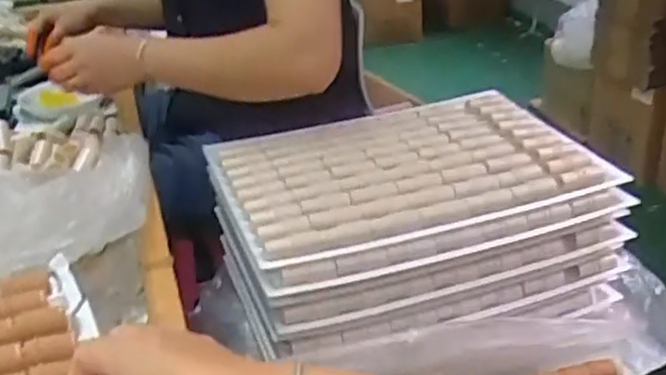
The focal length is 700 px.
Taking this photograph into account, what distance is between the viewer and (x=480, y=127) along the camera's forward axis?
3.109ft

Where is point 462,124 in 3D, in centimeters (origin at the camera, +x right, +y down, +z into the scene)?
(17.7, -8.6, 95.4)

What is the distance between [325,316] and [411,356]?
0.357 feet

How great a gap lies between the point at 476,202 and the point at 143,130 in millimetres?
568

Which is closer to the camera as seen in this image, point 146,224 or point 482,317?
point 146,224

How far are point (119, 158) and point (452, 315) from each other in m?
0.421

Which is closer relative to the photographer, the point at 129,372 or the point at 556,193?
the point at 129,372

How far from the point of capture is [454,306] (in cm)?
80.7

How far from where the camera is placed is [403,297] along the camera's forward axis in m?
0.776

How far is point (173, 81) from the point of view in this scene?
0.952 m

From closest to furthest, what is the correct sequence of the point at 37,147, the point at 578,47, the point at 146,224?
the point at 146,224 < the point at 37,147 < the point at 578,47

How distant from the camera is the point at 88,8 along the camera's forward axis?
120.7 cm

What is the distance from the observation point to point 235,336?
932 millimetres

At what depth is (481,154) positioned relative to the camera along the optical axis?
86.9cm

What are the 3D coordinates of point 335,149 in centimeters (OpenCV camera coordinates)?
(0.3, -4.9, 88.7)

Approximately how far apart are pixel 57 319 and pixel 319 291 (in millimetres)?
291

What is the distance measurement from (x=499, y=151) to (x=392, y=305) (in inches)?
9.89

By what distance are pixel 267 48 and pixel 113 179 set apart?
0.284 meters

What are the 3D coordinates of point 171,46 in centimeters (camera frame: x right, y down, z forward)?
(-21.0, -18.3, 90.8)

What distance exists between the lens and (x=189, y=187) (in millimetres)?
1046

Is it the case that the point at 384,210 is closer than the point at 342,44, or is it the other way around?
the point at 384,210

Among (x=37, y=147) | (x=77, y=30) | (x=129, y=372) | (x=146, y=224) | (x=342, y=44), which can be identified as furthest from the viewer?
(x=77, y=30)

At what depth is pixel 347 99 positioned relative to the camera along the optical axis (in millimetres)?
1105
